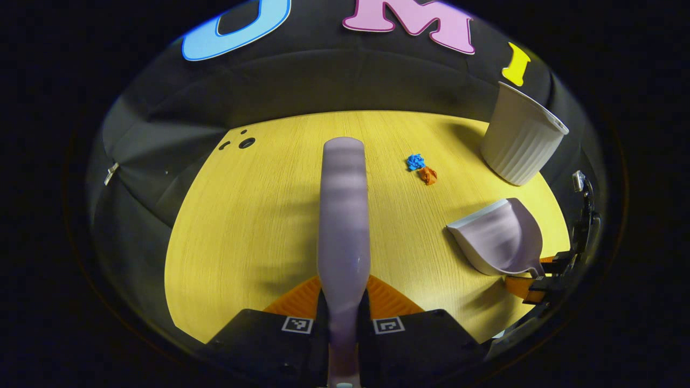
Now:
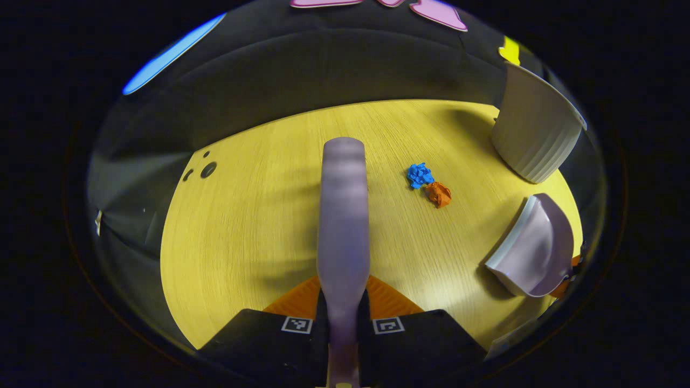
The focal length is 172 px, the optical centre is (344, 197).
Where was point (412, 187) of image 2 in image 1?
[409, 169]
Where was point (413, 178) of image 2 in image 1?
[411, 163]
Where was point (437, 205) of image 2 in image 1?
[427, 182]
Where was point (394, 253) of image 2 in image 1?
[392, 209]
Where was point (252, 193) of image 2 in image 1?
[287, 162]
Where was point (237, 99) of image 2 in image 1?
[282, 91]
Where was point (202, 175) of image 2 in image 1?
[240, 146]
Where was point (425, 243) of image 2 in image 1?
[415, 206]
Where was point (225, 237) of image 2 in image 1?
[258, 191]
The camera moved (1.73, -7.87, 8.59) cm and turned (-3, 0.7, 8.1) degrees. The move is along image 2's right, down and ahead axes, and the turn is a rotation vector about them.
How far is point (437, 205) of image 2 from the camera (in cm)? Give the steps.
In image 1: (427, 182)
Lens distortion: too large to triangulate
Estimated depth ~ 21.9 cm
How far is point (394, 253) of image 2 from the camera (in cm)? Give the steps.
In image 1: (392, 209)
Lens distortion: too large to triangulate
Estimated depth ~ 19.3 cm
